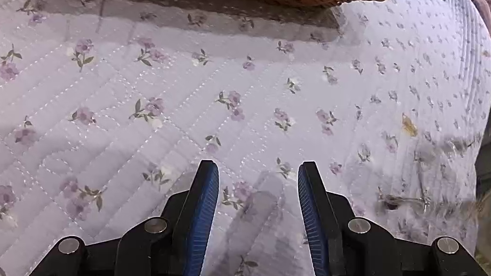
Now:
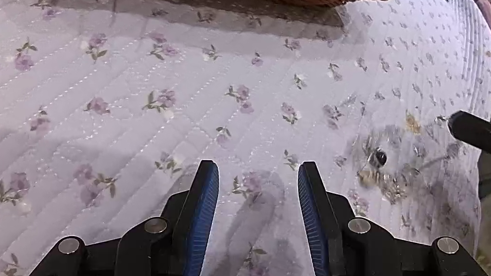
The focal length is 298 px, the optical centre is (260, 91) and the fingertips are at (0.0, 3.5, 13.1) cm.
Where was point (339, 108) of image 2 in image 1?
[334, 113]
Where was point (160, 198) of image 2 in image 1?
[151, 208]
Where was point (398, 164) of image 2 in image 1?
[395, 168]
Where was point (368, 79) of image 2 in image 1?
[363, 82]
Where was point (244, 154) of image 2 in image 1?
[235, 163]
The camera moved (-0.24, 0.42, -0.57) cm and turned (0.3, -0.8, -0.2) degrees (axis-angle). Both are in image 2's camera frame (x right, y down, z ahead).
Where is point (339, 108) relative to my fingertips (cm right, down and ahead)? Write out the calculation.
Same point in image 1: (334, 113)
Lens distortion: small
With the camera's turn undone = (334, 113) rotated by (-0.3, 0.8, 0.2) degrees = (338, 115)
Shift in y = 115 - 108 = 7 px, too small to triangulate
Depth by eye ≈ 20.4 cm
Right of the camera = (x - centre x) * depth / focal length = (339 - 260) * 20.4 / 298 = 5.4 cm
Down from the camera = (y - centre y) * depth / focal length = (108 - 91) * 20.4 / 298 = 1.2 cm
Offset = (right, down, depth) - fingertips = (5.4, 1.2, 20.4) - (0.0, 3.5, 13.1) = (5.4, -2.3, 7.3) cm
Is that point where the fingertips would close? no
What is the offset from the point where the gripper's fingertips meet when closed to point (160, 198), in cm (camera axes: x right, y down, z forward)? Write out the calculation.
Same point in image 1: (151, 208)
Lens distortion: too large to triangulate
Depth by eye ≈ 11.4 cm
Right of the camera ≈ -4.2 cm
Down from the camera ≈ 4.5 cm
Offset = (right, down, depth) - fingertips = (-4.2, 4.5, 11.4) - (0.0, 3.5, 13.1) = (-4.2, 1.0, -1.7) cm
Is that point where the fingertips would close? maybe
